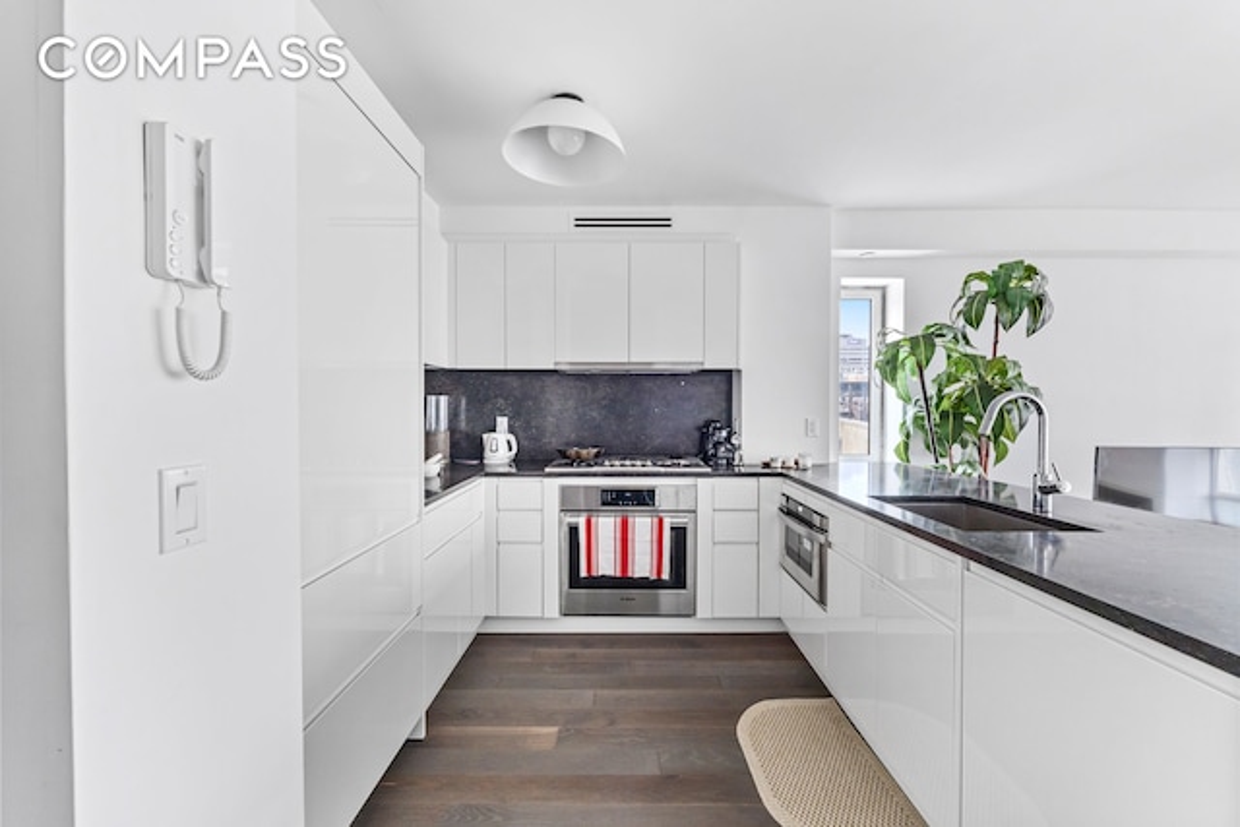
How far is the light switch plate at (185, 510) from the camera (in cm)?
83.5
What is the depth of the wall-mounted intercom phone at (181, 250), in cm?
82.4
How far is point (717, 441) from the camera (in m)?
3.830
